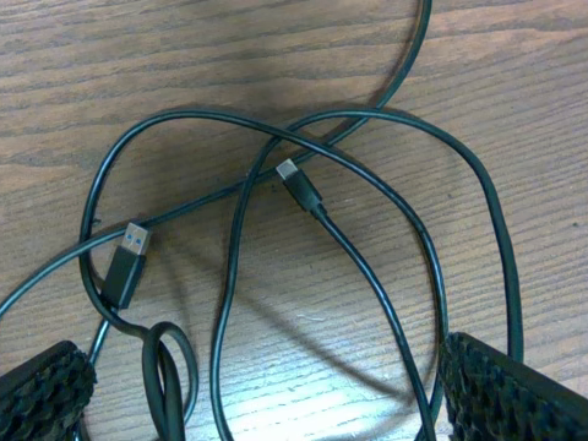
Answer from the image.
Query: Range to point <550, 244>?
Result: about 209 millimetres
Query: Point <156, 219> — depth?
Result: about 191 millimetres
Query: Report the depth value at point <497, 121>.
Result: about 216 millimetres
Query: Tell me if point <578, 142> is nearer to the camera than 100 millimetres.
Result: no
Query: How far off is point <495, 60> from whoever took this picture?
Result: about 220 millimetres
Query: please estimate depth for point <508, 177>
Result: about 212 millimetres
Query: How far into the scene is point <243, 80>, counting from the camera?
Result: about 206 millimetres
Query: Please estimate how far point <156, 219> lies from point <508, 177>.
Result: about 180 millimetres
